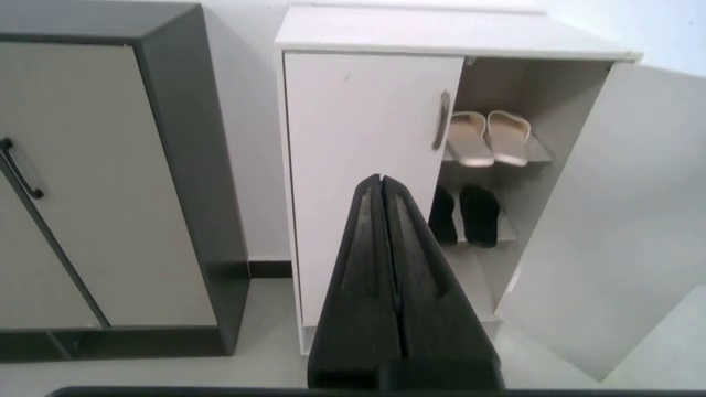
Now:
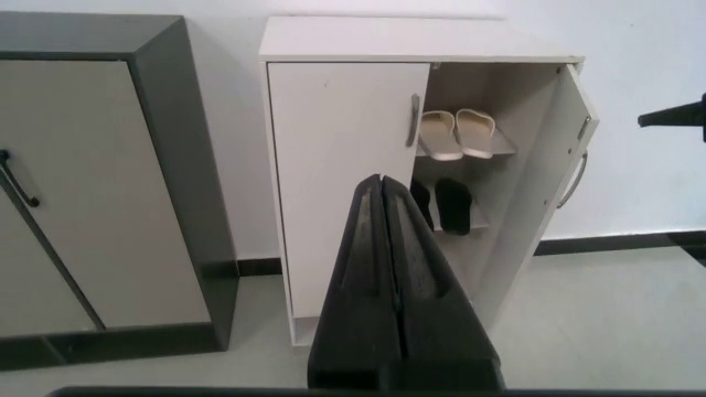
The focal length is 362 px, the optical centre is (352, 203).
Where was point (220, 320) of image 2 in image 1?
[226, 323]
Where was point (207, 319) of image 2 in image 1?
[214, 322]
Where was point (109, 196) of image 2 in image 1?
[114, 191]
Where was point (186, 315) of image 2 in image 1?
[192, 318]
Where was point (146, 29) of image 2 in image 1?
[159, 15]
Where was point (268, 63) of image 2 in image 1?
[285, 52]
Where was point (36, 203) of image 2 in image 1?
[40, 195]
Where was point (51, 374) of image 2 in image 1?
[56, 369]
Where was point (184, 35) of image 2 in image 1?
[201, 26]
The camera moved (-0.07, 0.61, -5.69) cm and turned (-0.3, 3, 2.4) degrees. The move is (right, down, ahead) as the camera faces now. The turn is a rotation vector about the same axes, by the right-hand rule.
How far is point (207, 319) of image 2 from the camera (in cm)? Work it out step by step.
In image 1: (214, 322)
Lens distortion: small
Corrected for the turn = (214, 322) rotated by (0.3, -3, -2.4) degrees = (197, 329)
Shift in x = 197 - 207 = -10 px
Pixels from centre = 197 - 352 = -155 px
Depth = (focal length · move right - pixels from centre · move ahead) / shift = (362 · (-0.07) - (-155) · (-5.69)) / (-10) = (-25.34 - 881.95) / (-10) = -907.29 / (-10) = 90.7 cm
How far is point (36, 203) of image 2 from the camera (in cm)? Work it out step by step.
In image 1: (40, 195)
Lens distortion: small
Corrected for the turn = (40, 195) rotated by (0.3, -3, -2.4) degrees = (5, 207)
Shift in x = 5 - 36 = -31 px
Pixels from centre = 5 - 352 = -347 px
Depth = (focal length · move right - pixels from centre · move ahead) / shift = (362 · (-0.07) - (-347) · (-5.69)) / (-31) = (-25.34 - 1974.43) / (-31) = -1999.77 / (-31) = 64.5 cm
